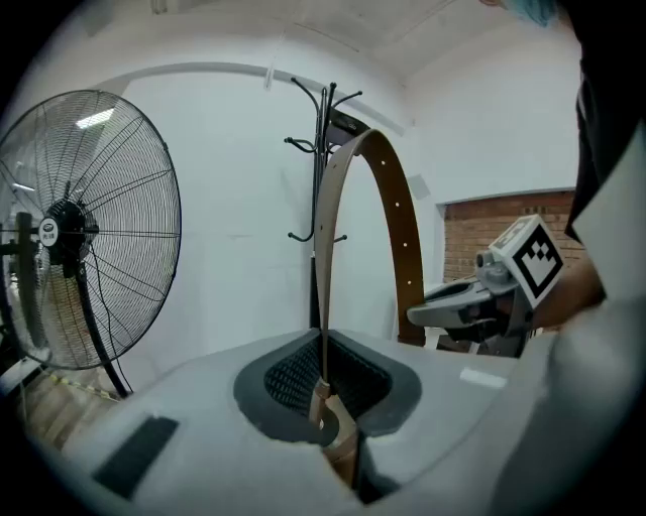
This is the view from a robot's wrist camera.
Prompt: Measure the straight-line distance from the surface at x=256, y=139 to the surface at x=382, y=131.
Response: About 110.4 centimetres apart.

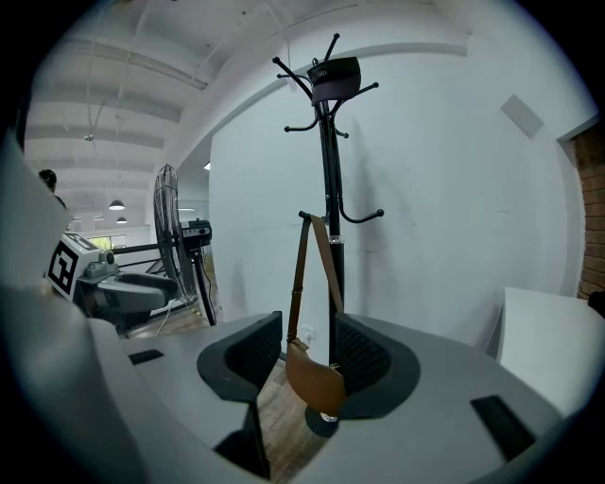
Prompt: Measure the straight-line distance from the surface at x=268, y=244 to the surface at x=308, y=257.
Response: About 29.6 centimetres apart.

